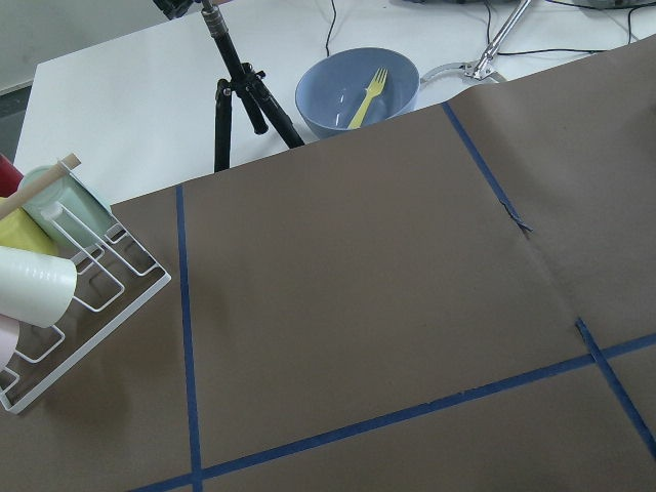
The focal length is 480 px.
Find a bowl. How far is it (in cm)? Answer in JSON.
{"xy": [331, 91], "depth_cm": 80.5}
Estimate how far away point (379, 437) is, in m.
0.448
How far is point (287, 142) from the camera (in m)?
0.710
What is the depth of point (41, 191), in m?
0.481
